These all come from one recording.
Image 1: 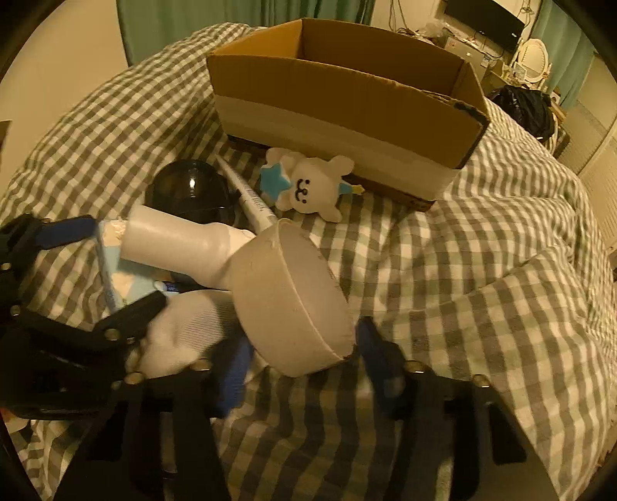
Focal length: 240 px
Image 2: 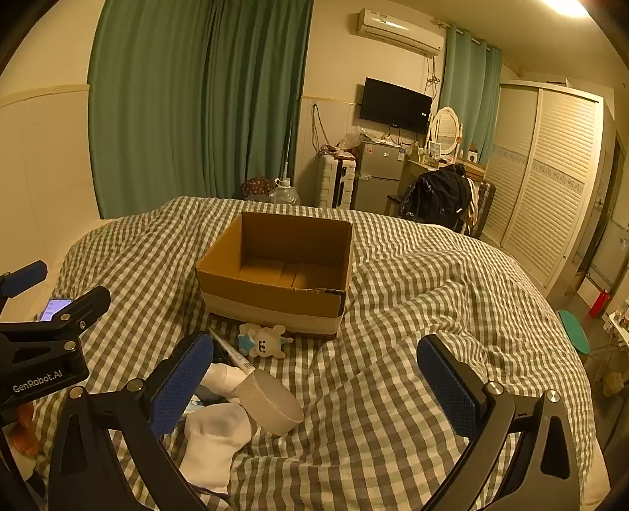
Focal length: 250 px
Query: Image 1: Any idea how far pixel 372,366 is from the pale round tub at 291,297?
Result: Around 1.8 inches.
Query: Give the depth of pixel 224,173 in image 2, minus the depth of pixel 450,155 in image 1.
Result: 84.1 inches.
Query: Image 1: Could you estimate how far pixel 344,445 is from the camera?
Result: Around 3.4 inches.
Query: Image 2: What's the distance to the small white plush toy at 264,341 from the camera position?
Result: Around 12.7 inches.
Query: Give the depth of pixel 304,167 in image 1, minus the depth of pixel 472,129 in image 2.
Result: -75.8 inches.
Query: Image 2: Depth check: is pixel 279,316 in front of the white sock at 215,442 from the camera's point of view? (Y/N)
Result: N.
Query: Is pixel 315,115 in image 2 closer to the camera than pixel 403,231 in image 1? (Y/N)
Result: N.
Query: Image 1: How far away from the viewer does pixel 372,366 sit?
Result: Around 3.5 inches.
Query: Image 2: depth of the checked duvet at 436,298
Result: Around 15.2 inches.
